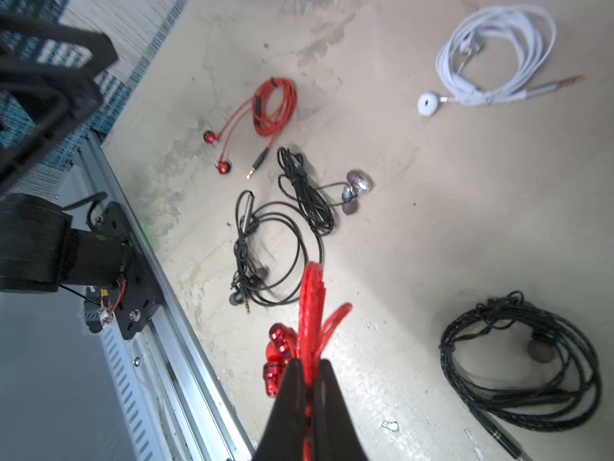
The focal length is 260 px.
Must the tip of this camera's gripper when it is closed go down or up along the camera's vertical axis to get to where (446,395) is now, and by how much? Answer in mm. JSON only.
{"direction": "down", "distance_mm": 53}

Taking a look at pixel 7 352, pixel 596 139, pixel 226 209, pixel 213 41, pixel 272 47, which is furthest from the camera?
pixel 7 352

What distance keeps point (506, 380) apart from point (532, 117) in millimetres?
167

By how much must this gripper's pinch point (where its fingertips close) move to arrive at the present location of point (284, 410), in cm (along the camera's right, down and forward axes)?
(-0.7, -0.5, -2.6)

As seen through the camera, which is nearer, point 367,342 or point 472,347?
point 472,347

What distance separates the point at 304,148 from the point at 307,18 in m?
0.159

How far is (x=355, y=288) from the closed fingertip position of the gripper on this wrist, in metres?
0.126

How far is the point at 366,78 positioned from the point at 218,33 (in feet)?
0.888

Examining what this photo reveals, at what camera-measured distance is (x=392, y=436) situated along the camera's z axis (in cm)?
18.2

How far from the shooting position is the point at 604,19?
17.3 centimetres

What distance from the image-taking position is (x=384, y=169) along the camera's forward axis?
224mm

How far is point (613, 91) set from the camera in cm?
16.3

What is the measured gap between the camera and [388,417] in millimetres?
186

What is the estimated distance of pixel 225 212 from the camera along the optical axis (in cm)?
30.3

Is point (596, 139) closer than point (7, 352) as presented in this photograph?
Yes

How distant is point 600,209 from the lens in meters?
0.155

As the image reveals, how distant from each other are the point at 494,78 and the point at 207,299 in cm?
32.5

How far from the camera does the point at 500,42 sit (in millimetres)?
201

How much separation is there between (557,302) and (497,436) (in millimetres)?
84

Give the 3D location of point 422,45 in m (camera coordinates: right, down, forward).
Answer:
(0.104, -0.155, 0.231)

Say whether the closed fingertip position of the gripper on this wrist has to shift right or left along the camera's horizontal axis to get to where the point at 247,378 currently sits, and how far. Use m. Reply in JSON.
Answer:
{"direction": "left", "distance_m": 0.057}

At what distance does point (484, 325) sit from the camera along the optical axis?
0.558 feet

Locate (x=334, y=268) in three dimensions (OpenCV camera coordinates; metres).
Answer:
(0.024, 0.031, 0.227)

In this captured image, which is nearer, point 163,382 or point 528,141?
point 528,141

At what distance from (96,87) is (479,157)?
0.779 ft

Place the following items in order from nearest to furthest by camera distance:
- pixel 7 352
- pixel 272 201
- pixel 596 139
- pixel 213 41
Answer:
1. pixel 596 139
2. pixel 272 201
3. pixel 213 41
4. pixel 7 352

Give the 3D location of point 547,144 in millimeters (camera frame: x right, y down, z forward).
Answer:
(164, -54, 174)
